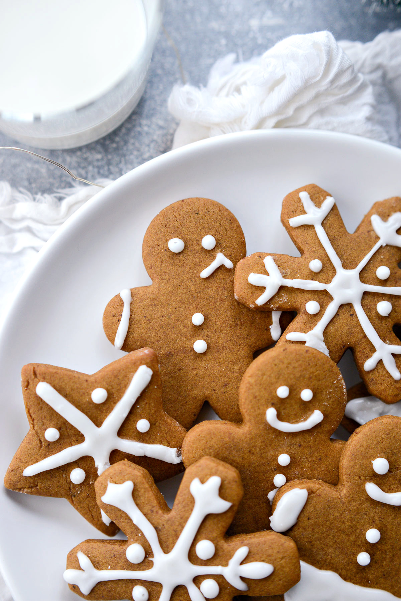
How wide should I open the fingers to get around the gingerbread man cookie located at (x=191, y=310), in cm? 6.5 centimetres.
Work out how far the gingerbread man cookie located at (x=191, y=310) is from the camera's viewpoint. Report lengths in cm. 23.3 centimetres.
